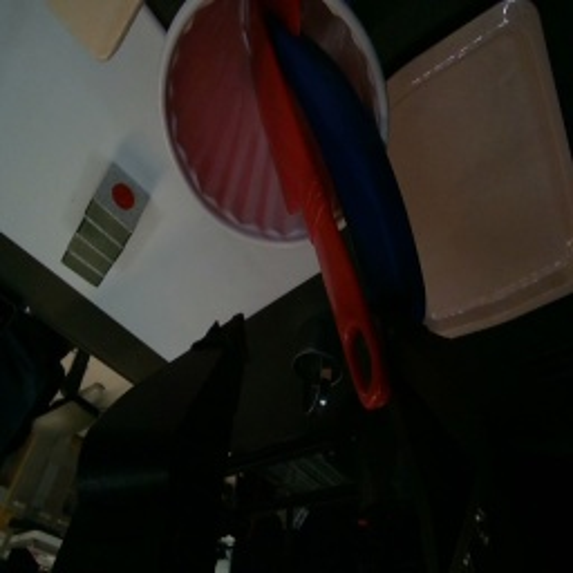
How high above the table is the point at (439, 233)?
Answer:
0.0 cm
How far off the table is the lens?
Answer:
22.8 cm
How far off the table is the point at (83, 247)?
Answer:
3.5 cm
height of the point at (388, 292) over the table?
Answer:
14.4 cm
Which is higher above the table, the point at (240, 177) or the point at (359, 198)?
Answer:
The point at (359, 198)
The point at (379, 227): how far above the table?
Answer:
13.1 cm
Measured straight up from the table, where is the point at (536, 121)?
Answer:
0.0 cm
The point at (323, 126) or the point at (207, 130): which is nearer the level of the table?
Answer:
The point at (207, 130)
